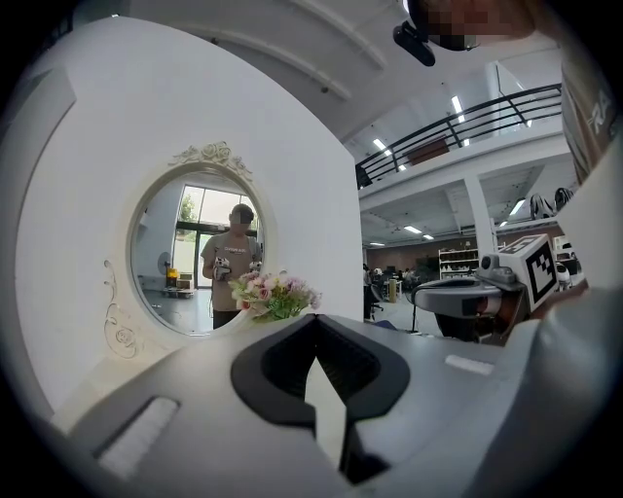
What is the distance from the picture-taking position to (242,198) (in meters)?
0.48

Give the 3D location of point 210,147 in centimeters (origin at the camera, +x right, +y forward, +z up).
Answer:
(-34.4, 37.5, 33.5)

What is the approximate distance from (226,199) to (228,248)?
17.1cm

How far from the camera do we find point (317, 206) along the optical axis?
69.6 centimetres

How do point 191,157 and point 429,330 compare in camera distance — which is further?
point 429,330

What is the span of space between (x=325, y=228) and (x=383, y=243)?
15.944 feet

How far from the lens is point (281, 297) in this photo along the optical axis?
0.38 metres

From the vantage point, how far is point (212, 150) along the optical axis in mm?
380

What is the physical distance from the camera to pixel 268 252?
498 millimetres

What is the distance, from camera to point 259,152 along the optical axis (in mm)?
516

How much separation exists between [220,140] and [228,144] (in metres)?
0.03

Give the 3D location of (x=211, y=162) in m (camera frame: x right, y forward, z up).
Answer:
(-0.339, 0.391, 0.281)

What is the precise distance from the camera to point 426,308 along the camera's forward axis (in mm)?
137

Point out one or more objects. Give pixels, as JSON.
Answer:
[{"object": "mirror", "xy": [200, 254]}]

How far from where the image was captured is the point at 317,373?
45.9 centimetres

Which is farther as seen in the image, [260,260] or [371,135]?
[371,135]

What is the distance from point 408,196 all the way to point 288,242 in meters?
2.63

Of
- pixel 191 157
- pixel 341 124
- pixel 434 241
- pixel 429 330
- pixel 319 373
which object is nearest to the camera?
pixel 191 157
